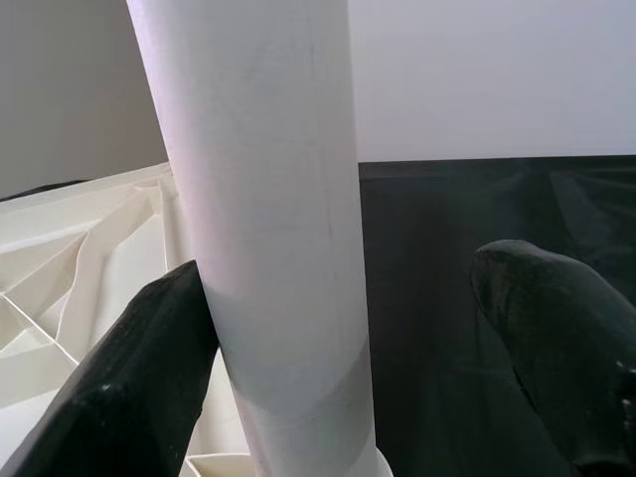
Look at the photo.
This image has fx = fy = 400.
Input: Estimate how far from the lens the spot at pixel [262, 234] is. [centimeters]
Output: Approximately 6.8 centimeters.
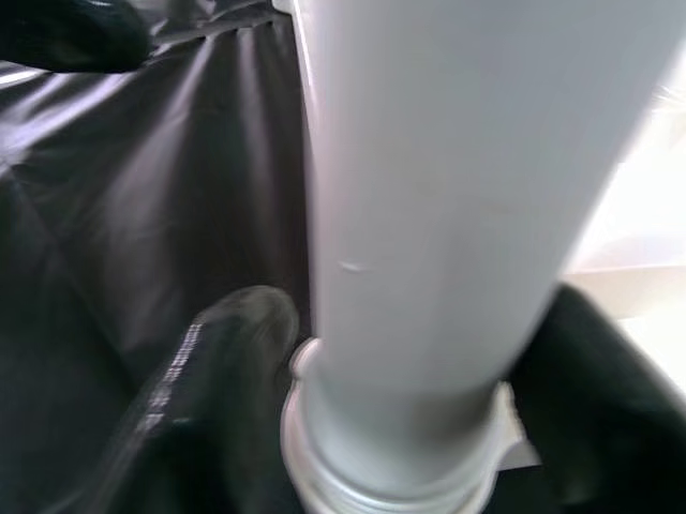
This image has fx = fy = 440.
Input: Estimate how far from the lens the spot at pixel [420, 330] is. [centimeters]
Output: Approximately 6.1 centimeters.
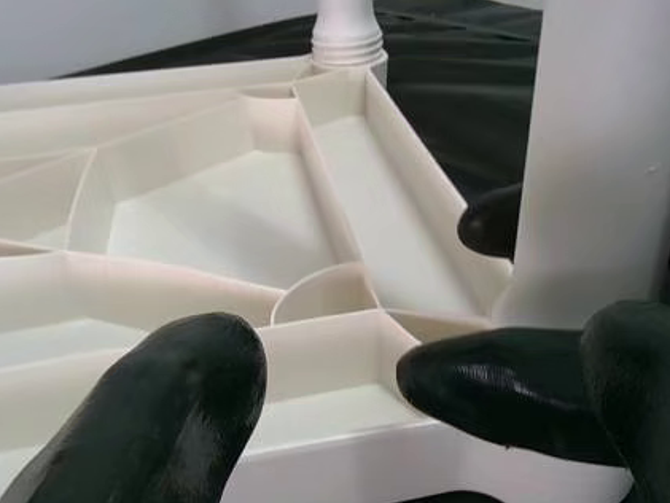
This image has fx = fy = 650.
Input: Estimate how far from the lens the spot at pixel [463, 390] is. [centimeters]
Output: Approximately 12.3 centimeters.
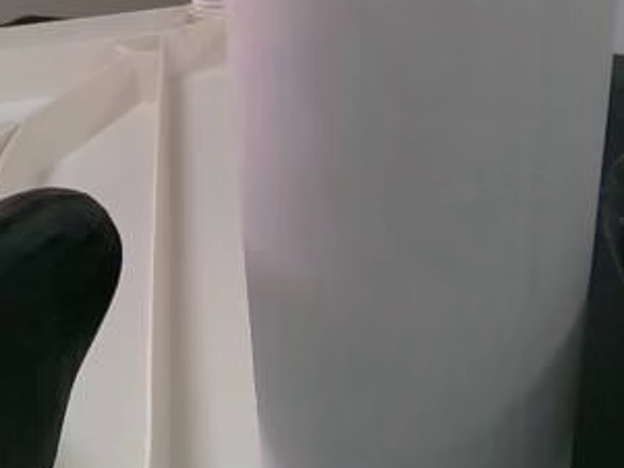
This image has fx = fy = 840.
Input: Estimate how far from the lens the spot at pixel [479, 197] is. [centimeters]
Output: Approximately 8.1 centimeters.
